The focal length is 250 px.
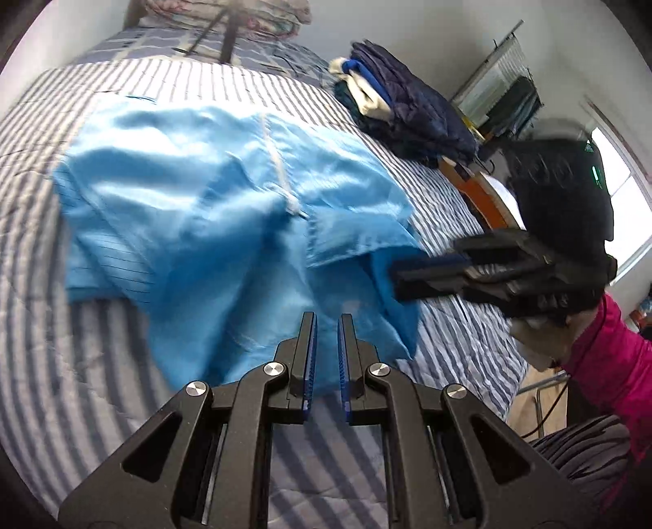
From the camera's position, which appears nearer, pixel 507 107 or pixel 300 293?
pixel 300 293

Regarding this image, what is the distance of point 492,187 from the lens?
1.45 m

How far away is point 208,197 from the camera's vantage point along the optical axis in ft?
0.47

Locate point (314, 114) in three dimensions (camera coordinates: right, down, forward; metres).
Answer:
(-0.023, -0.268, 0.413)

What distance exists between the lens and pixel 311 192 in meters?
0.21

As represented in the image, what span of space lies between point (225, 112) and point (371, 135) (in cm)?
36.0

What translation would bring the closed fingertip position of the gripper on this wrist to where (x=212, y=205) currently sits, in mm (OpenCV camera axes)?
(-70, -68, 11)

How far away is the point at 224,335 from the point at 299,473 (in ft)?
0.33

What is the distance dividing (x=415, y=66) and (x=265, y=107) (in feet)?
5.79

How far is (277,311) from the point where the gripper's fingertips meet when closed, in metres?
0.03

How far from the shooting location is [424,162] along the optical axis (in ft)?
1.79

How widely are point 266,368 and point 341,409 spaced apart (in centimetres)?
10.1

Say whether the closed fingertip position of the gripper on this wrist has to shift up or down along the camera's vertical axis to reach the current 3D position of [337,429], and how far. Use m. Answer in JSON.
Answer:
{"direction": "down", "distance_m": 0.079}

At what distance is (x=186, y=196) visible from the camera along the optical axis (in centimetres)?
14.1

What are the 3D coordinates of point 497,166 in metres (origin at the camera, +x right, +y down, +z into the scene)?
(2.119, -1.153, 2.472)

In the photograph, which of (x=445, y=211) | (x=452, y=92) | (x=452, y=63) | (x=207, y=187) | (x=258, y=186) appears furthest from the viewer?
(x=452, y=92)

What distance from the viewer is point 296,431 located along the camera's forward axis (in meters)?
0.13

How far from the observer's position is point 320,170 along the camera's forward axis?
0.23 meters

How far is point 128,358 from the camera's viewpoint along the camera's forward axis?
0.335ft

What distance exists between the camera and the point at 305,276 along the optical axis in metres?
0.16

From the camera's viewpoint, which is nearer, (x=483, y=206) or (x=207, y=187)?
(x=207, y=187)

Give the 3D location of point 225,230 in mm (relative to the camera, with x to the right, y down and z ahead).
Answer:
(-58, -16, 135)

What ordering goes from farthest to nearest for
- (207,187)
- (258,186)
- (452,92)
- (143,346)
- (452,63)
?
(452,92)
(452,63)
(258,186)
(207,187)
(143,346)

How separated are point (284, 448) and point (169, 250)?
13.4 centimetres

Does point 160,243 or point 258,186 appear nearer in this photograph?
point 160,243

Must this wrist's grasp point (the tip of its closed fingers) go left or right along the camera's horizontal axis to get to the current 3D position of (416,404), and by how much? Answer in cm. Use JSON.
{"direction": "right", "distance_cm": 2.6}

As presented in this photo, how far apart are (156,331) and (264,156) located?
167 millimetres
